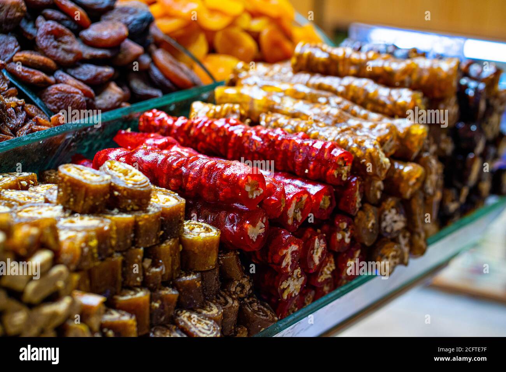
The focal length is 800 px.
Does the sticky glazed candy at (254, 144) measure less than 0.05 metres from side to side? Yep.
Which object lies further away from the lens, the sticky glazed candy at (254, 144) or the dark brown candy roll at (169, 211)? sticky glazed candy
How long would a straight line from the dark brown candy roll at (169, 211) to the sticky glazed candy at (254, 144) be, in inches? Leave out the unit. 5.0
